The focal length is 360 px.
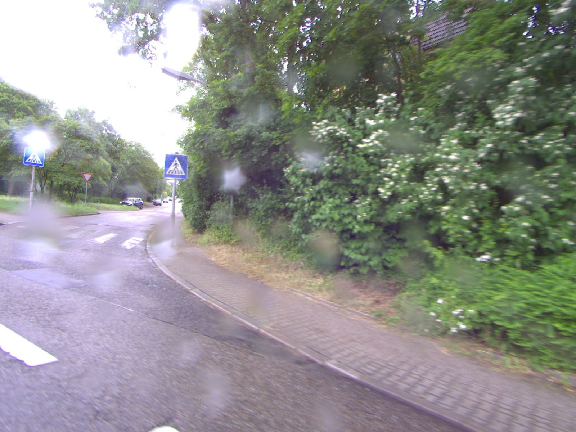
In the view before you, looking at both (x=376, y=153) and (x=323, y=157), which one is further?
(x=323, y=157)

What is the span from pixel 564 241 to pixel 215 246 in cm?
972

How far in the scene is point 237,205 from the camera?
12.8m

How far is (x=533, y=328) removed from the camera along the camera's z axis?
4368mm

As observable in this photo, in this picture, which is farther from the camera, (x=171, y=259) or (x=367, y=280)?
(x=171, y=259)

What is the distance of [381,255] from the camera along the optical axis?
6.99 metres

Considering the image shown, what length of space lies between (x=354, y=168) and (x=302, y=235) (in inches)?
100.0

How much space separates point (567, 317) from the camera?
4.09m

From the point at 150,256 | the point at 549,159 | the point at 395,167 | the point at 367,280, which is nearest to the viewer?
the point at 549,159

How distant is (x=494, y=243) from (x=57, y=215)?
20.9 meters

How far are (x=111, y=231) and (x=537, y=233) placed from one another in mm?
16120

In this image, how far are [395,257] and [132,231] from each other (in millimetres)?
14629

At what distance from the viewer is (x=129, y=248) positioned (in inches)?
450

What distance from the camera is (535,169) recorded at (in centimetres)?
580

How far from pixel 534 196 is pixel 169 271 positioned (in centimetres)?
707

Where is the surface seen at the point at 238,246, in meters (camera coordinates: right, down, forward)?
(-1.63, 0.96, 11.56)

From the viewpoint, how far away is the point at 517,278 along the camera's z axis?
4.81m

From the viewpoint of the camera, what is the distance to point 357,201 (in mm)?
7009

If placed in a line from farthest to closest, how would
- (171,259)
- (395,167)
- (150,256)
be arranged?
(150,256) > (171,259) > (395,167)

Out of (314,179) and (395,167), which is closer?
(395,167)

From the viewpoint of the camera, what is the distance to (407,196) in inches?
247

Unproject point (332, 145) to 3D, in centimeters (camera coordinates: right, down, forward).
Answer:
(85, -129, 688)

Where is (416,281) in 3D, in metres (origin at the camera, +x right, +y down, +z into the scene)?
(2.21, 1.09, 6.12)
